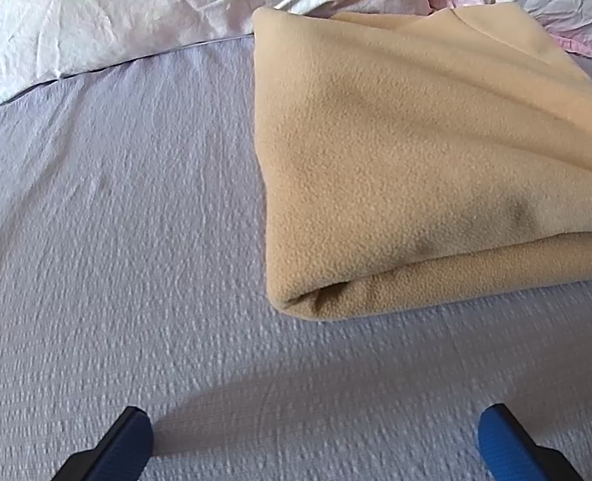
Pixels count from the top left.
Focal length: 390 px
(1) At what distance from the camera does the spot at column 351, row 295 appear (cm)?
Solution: 11.8 centimetres
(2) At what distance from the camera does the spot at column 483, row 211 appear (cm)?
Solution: 10.2 centimetres
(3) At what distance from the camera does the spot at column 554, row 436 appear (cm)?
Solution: 9.4 centimetres
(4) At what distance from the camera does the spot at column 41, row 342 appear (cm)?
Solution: 12.4 centimetres
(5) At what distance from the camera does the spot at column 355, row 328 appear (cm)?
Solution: 12.5 centimetres
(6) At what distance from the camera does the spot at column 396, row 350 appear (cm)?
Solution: 11.9 centimetres
